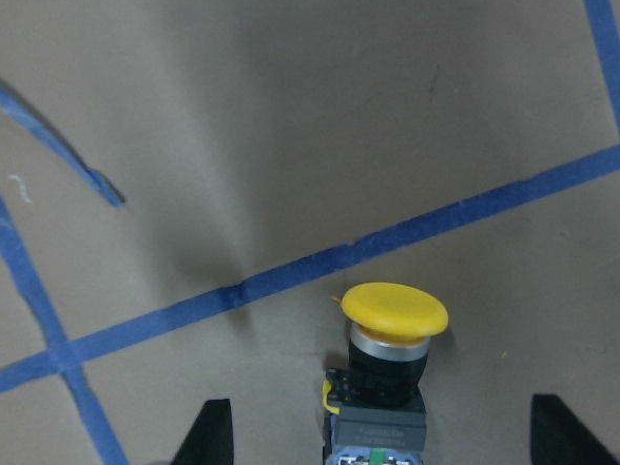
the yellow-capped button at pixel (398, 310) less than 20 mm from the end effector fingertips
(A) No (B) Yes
(A)
